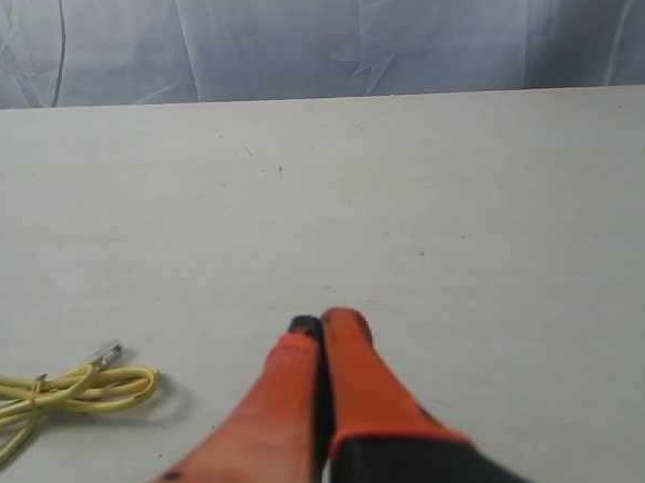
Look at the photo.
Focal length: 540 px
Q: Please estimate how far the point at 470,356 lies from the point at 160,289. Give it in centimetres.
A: The distance is about 22.3 centimetres.
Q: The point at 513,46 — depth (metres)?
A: Maybe 0.730 metres.
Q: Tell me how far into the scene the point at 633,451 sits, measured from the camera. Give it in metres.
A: About 0.285 metres.
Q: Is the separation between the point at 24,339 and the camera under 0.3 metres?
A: Nope
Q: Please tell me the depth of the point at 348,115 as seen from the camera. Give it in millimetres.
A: That's 624 millimetres.
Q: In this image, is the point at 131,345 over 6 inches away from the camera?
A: Yep
